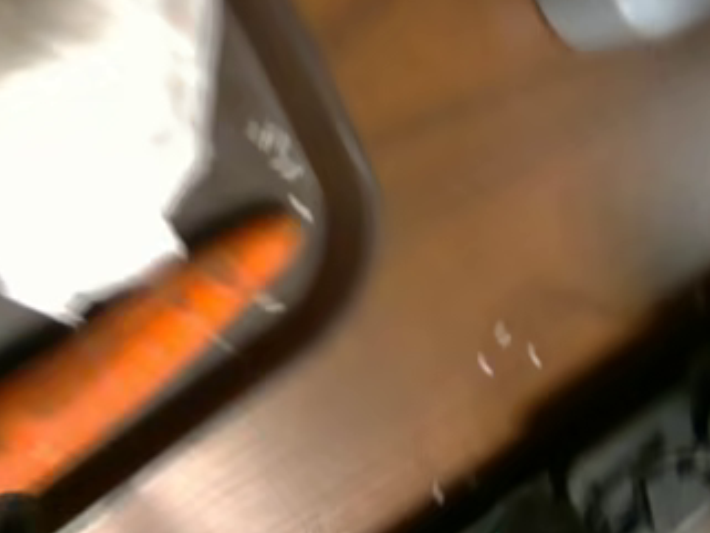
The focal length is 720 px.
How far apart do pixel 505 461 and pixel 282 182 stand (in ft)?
0.52

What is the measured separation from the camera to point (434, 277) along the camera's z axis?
0.27 meters

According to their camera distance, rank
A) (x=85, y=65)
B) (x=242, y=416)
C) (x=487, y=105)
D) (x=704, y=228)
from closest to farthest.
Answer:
(x=85, y=65), (x=242, y=416), (x=487, y=105), (x=704, y=228)

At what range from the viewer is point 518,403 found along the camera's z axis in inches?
12.13

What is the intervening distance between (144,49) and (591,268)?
20.9 centimetres

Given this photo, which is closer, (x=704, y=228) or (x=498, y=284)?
(x=498, y=284)

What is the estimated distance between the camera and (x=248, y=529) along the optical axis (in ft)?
0.82

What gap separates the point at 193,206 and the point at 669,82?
0.22 meters

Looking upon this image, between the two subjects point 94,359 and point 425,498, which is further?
point 425,498

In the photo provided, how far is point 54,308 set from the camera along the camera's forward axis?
0.663ft

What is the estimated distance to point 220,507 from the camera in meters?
0.24

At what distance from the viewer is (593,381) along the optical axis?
329 mm

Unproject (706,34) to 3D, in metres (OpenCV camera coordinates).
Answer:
(0.149, -0.100, 0.327)

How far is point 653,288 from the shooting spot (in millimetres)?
338

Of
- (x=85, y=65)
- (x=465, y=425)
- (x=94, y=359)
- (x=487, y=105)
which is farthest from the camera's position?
(x=465, y=425)

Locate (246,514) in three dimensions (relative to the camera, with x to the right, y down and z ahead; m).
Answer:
(-0.039, 0.087, 0.250)

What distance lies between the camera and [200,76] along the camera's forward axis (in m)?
0.20

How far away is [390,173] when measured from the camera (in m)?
0.26

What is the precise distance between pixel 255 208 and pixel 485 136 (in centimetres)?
9.7

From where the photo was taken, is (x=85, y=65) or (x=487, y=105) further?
(x=487, y=105)

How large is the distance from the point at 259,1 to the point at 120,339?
111 millimetres

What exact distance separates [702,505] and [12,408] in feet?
1.03

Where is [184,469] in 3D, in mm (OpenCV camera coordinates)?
(-57, 68, 235)
